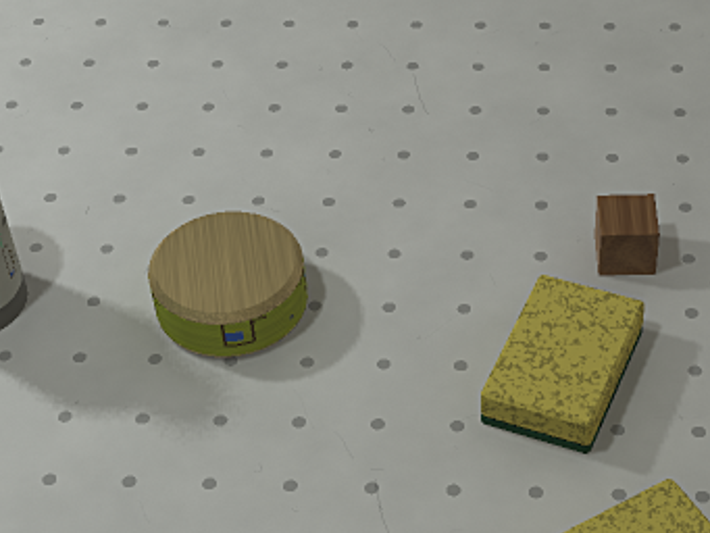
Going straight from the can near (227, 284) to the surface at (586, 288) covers nineteen centimetres.
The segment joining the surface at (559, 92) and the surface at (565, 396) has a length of twenty-seven centimetres.
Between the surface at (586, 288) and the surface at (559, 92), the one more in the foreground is the surface at (586, 288).
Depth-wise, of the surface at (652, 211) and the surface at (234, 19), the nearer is the surface at (652, 211).
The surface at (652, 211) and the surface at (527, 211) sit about eight centimetres from each other.
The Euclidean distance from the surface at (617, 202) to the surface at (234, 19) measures thirty-two centimetres.
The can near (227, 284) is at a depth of ninety-two centimetres.
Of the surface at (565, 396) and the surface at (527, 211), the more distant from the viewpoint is the surface at (527, 211).
